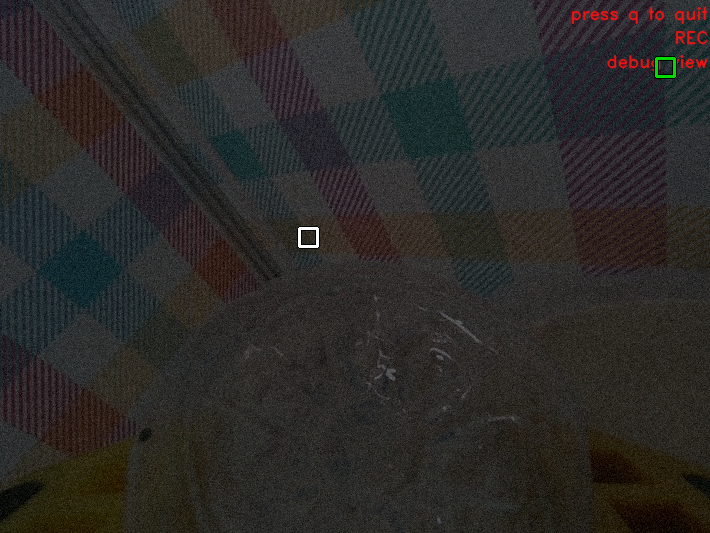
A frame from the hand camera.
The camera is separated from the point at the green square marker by 34.4 cm.
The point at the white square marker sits 78.9 cm from the camera.
